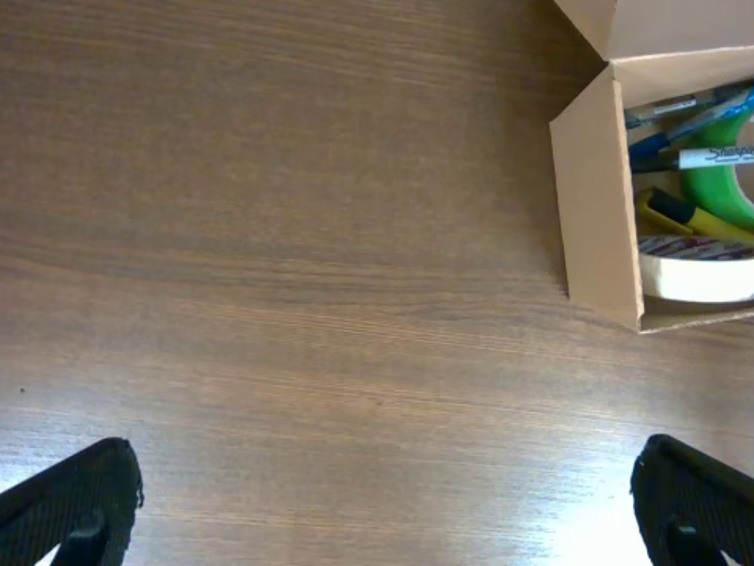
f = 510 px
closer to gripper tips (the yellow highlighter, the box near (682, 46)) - the box
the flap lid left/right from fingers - right by 13 centimeters
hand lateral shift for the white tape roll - right by 18 centimeters
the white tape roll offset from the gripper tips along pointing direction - 20 centimeters
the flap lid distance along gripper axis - 24 centimeters
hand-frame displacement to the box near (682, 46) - right by 16 centimeters / up by 7 centimeters / forward by 24 centimeters
